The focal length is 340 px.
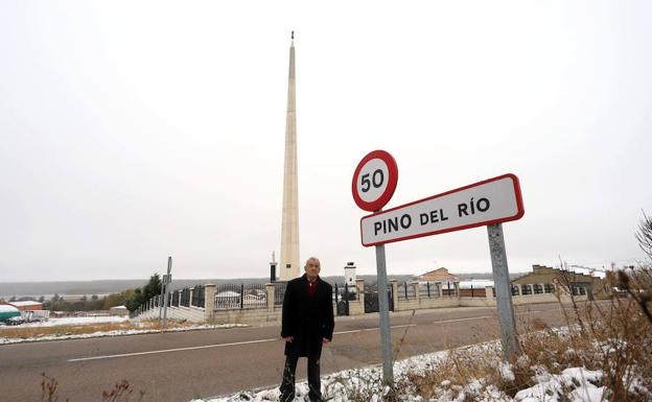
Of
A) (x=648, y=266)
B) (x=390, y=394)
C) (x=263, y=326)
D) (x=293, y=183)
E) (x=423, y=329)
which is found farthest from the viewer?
(x=293, y=183)

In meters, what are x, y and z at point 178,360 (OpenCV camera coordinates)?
(-3.11, 3.36, 7.04)

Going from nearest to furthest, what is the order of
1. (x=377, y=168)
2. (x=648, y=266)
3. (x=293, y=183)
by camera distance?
(x=377, y=168) → (x=648, y=266) → (x=293, y=183)

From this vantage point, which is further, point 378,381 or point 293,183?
point 293,183

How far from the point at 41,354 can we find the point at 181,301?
53.5ft

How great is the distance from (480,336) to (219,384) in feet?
21.3

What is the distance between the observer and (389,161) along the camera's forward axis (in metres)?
3.97

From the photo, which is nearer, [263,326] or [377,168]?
[377,168]

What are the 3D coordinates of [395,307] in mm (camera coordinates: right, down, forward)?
(4596, 7050, 22172)

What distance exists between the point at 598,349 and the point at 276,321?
15.9 meters

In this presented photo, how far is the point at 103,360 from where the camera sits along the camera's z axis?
282 inches

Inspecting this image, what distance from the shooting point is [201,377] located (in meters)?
5.71

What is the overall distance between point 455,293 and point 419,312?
29.1 feet

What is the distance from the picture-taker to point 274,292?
58.9ft

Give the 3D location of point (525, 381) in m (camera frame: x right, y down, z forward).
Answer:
(1.62, 1.47, 2.73)

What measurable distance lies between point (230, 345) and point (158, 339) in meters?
2.85

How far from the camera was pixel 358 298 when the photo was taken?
20531mm

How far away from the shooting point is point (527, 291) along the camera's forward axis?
100ft

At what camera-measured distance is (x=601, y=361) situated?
2709mm

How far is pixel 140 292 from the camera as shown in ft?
149

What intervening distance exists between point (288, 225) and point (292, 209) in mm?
1370

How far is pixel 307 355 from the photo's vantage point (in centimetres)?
403

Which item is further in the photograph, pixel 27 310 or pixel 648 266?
pixel 27 310
